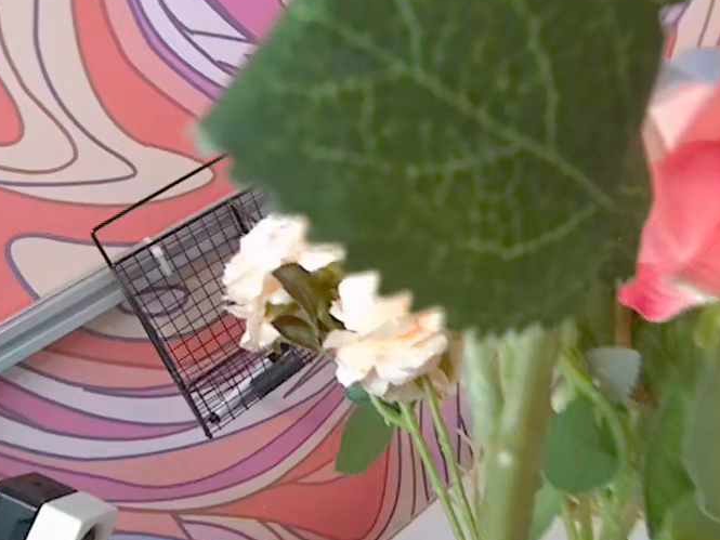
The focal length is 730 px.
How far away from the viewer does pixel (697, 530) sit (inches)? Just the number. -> 6.4
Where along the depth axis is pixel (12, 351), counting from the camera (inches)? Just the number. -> 26.4
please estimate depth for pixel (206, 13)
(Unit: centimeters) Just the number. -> 70.3
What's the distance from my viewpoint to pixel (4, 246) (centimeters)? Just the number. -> 67.2
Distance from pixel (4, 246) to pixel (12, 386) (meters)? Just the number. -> 0.117
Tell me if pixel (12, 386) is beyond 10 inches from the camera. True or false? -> True
